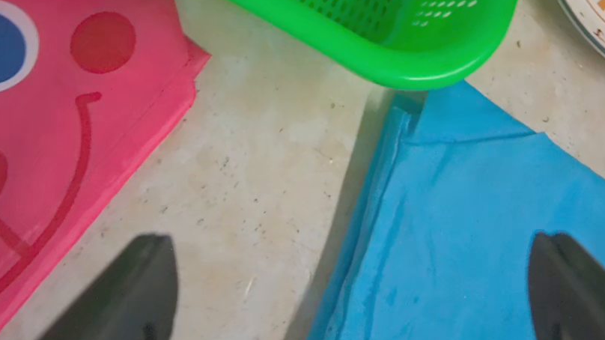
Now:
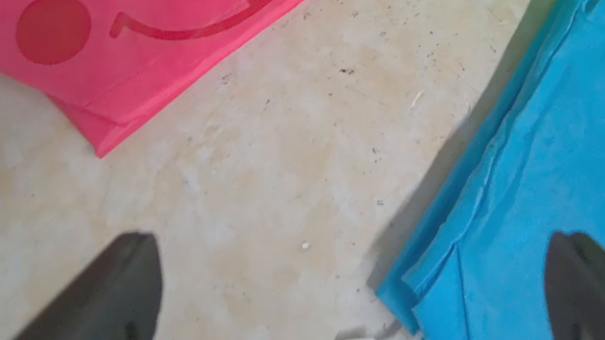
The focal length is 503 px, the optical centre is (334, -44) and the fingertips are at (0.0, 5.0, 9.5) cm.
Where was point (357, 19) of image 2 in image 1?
[166, 214]
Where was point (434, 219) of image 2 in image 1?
out of view
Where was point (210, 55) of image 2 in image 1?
out of view
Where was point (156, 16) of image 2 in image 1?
out of view
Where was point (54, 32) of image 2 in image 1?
out of view
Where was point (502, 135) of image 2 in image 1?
[340, 312]
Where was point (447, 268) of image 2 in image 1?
out of view
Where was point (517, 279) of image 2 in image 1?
out of view
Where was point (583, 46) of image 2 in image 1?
[413, 172]
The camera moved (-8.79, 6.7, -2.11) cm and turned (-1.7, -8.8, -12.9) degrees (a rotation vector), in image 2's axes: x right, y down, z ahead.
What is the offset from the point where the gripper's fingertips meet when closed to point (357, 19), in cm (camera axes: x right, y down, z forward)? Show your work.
Match in image 1: (166, 214)
Lens distortion: small
Corrected for the turn = (166, 214) rotated by (1.7, 8.8, 12.9) degrees = (201, 152)
Disparity in x = 201 - 357 = -156 px
Pixels from centre = 201 - 334 = -133 px
Depth = (focal length * move right - pixels from centre * move ahead) / disparity = (503 * (-8.79) - (-133) * (-2.11)) / (-156) = (-4421.37 - 280.63) / (-156) = -4702 / (-156) = 30.1 cm
Right of the camera: about 1.4 cm
Down from the camera: about 3.5 cm
Offset = (right, down, depth) - fingertips = (1.4, 3.5, 30.1) - (0.0, 5.0, 9.5) = (1.4, -1.5, 20.6) cm
Between the fingers? no
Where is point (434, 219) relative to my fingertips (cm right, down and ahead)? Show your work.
Match in image 1: out of view, so can't triangulate
Estimated depth: about 27.0 cm
Right of the camera: about 5.3 cm
Down from the camera: about 13.1 cm
Offset = (right, down, depth) - fingertips = (5.3, 13.1, 27.0) - (0.0, 5.0, 9.5) = (5.3, 8.1, 17.5) cm
Between the fingers? no
